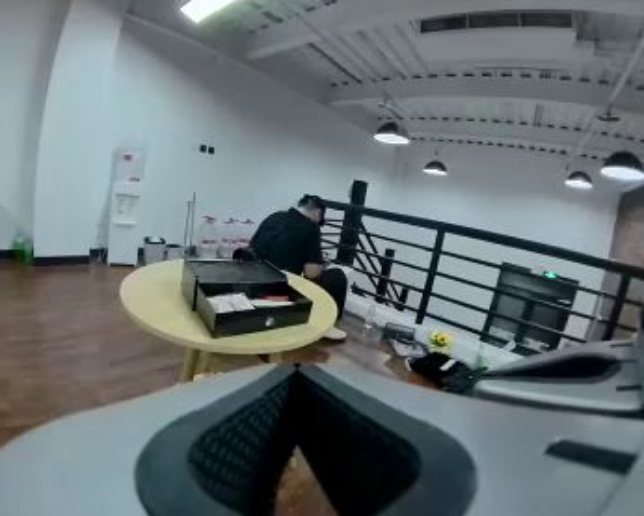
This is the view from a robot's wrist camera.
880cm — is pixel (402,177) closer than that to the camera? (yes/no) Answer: Yes
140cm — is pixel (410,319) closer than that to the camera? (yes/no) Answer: No
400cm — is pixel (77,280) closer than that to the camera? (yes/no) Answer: Yes
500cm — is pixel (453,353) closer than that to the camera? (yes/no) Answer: Yes
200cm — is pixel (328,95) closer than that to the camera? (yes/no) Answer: No
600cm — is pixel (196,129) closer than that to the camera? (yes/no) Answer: Yes
